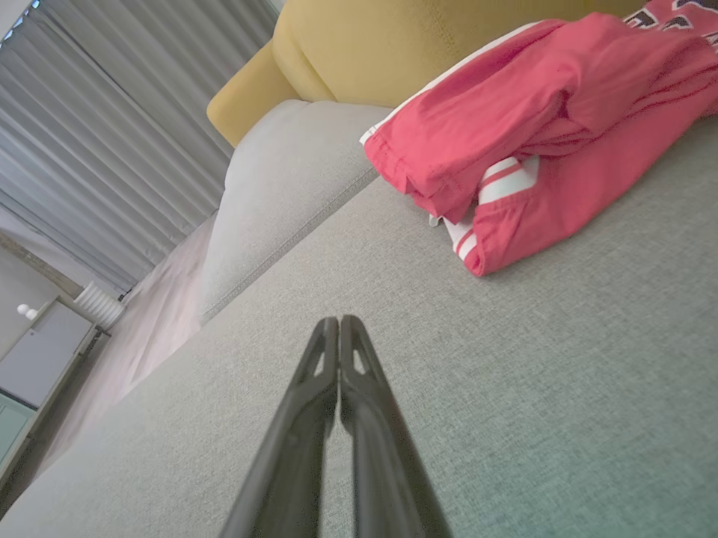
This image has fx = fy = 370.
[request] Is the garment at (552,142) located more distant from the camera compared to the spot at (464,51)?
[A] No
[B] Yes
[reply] A
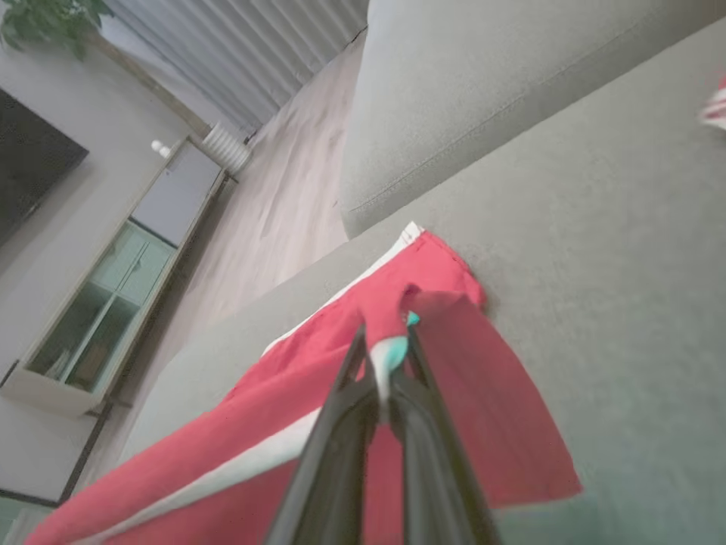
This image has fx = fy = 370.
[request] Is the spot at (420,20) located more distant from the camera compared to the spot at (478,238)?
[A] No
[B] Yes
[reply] B
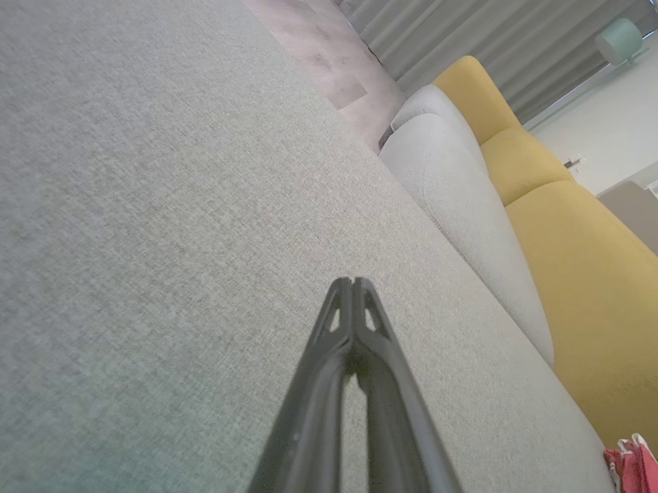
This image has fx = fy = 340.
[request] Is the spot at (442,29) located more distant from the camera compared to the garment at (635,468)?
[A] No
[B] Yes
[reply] B
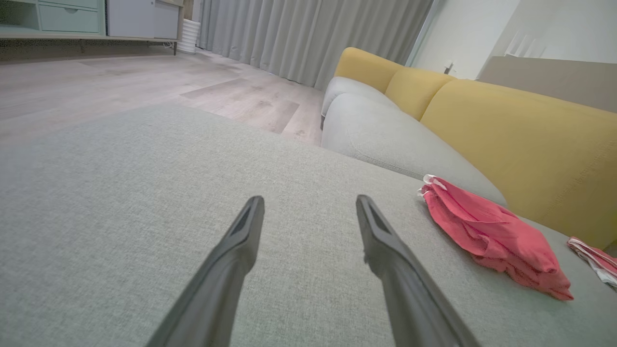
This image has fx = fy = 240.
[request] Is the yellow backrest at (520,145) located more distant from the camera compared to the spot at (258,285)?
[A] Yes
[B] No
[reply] A
